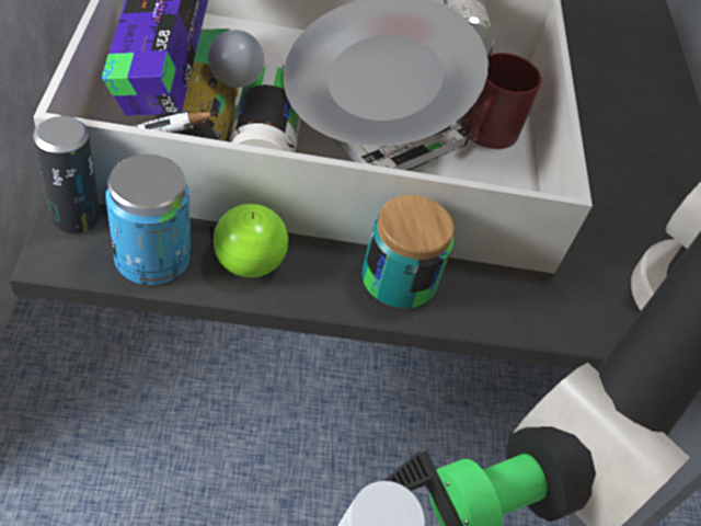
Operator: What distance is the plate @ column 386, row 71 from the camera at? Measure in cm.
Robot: 99.8
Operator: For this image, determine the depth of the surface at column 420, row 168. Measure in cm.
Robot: 104.8
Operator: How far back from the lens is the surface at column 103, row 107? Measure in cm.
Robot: 103.2
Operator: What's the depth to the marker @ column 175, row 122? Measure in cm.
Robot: 90.0
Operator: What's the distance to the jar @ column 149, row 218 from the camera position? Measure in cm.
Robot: 79.3
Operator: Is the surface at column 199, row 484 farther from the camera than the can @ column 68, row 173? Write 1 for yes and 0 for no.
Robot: 1
